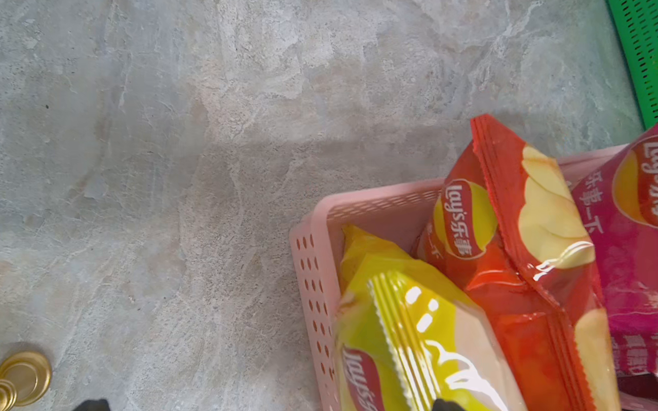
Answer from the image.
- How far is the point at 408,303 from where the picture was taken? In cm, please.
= 14.0
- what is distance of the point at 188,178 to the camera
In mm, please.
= 258
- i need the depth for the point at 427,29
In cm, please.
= 40.0
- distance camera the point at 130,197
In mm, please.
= 237
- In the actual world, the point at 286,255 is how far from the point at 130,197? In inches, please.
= 5.1
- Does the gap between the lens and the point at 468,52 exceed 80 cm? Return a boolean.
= False
